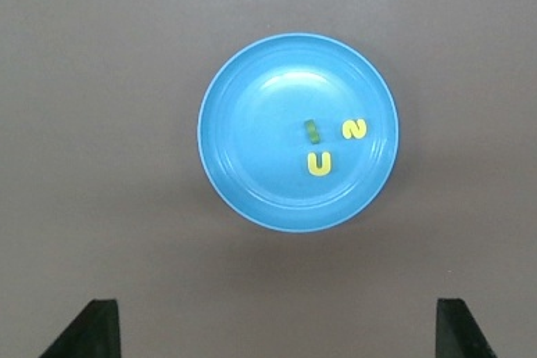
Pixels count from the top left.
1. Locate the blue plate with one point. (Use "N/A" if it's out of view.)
[254, 108]
